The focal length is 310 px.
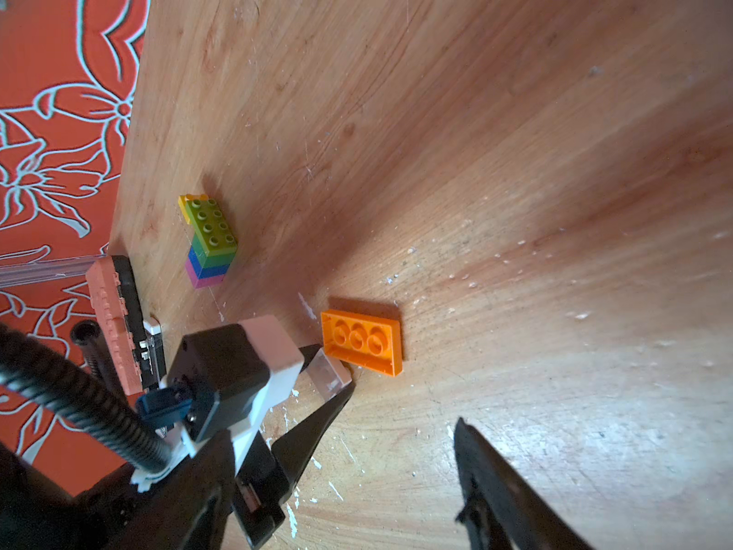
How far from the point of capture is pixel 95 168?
565mm

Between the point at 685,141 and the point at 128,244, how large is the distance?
0.78 m

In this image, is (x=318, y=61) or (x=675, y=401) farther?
(x=318, y=61)

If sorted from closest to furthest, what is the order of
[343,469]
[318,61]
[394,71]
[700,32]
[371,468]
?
[700,32] < [394,71] < [318,61] < [371,468] < [343,469]

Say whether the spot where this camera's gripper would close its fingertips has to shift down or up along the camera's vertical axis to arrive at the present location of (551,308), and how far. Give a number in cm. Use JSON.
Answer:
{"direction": "up", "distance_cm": 3.5}

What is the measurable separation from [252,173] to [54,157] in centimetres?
51.9

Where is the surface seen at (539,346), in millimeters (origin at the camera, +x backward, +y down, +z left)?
(-152, 31, -81)

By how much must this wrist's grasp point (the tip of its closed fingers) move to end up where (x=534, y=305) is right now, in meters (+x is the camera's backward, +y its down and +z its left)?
(-0.054, -0.035, -0.085)

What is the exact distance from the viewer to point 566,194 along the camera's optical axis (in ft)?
0.44

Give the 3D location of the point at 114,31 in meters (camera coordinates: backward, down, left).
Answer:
(-0.399, -0.318, 0.354)

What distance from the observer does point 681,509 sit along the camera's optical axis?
13.2 cm

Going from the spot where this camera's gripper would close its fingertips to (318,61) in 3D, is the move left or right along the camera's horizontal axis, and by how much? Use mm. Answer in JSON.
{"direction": "left", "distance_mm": 27}

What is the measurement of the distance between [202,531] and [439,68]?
196mm

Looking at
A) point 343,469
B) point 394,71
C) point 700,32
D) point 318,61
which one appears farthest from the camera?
point 343,469

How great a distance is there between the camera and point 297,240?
0.25m

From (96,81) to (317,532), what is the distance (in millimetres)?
651

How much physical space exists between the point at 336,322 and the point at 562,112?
171 mm

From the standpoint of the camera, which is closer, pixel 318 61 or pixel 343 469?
pixel 318 61

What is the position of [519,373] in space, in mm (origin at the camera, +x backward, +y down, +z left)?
(-160, 45, -76)

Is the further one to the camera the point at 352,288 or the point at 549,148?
the point at 352,288

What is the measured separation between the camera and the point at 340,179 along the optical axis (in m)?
0.21

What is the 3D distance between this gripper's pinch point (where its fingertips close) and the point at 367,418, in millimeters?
151

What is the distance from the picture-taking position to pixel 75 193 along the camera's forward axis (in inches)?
23.23

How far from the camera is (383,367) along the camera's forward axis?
0.665 ft

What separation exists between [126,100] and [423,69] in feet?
1.86

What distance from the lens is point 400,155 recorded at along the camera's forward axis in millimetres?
180

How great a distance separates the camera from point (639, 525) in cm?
14.1
